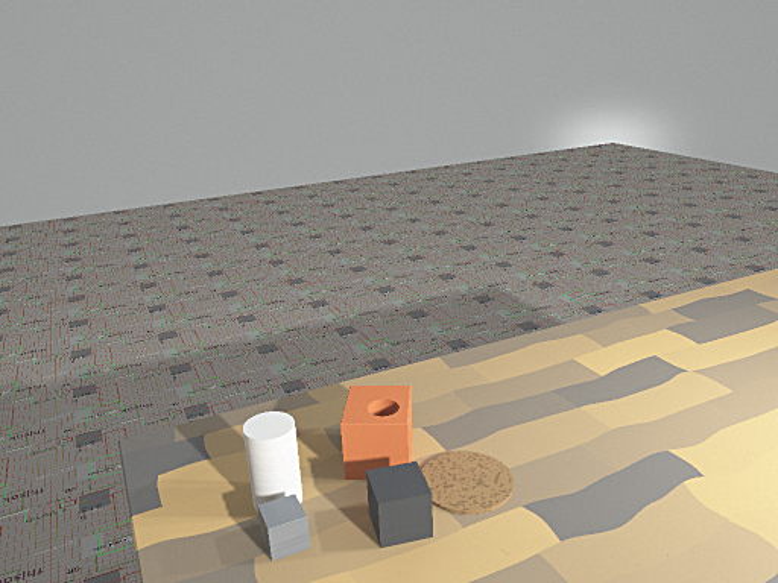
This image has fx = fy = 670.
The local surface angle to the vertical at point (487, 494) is 90°.
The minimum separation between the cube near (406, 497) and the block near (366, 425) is 0.03 meters.
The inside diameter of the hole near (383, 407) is 0.03 meters.
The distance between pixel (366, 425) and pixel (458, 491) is 0.11 meters.
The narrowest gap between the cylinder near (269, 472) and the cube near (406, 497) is 0.07 meters.
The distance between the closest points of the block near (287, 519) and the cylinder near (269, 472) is 0.02 meters.
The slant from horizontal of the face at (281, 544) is 90°.
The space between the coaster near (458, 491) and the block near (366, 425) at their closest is 0.01 meters.
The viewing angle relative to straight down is 68°.
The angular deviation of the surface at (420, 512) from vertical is 0°.
